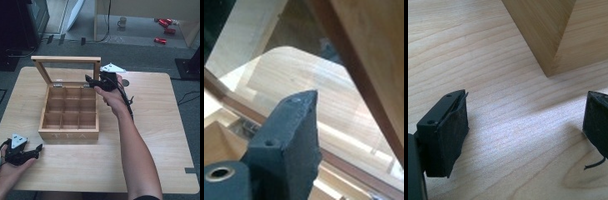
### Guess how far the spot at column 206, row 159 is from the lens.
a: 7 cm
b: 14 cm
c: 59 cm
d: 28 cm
d

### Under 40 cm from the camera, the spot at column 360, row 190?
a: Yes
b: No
a

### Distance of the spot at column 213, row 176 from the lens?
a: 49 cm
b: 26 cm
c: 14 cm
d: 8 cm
d

